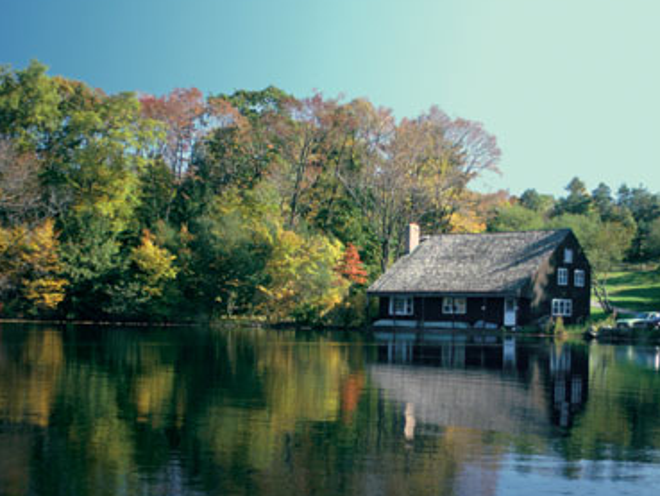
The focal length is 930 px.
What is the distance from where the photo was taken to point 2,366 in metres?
26.2

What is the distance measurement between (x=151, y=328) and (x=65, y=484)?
4947 centimetres

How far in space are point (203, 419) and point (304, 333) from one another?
133 ft

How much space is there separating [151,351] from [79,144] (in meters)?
41.1

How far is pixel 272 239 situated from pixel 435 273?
1202 cm

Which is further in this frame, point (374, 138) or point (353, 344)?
point (374, 138)

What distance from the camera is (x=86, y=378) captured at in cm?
2301

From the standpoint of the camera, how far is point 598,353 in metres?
39.4

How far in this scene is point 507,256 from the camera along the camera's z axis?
208 feet

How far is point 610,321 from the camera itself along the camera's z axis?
55231 millimetres

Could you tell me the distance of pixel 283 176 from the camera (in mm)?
76373

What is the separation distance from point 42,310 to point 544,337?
3718cm

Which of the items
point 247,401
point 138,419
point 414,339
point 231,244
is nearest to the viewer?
point 138,419

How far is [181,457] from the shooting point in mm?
12526

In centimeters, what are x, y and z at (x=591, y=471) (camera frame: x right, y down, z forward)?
(343, 294, 1205)

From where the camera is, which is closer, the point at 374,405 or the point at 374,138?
the point at 374,405

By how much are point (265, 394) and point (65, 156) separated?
5539 cm

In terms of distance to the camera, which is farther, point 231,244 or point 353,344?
point 231,244

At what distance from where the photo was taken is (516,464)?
12437mm

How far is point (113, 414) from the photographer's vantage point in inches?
650

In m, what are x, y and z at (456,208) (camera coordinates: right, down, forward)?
(10.61, -3.29, 77.44)

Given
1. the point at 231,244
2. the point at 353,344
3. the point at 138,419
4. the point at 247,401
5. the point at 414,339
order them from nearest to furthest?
the point at 138,419 → the point at 247,401 → the point at 353,344 → the point at 414,339 → the point at 231,244

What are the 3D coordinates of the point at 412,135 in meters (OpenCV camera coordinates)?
(6.48, -8.87, 73.19)
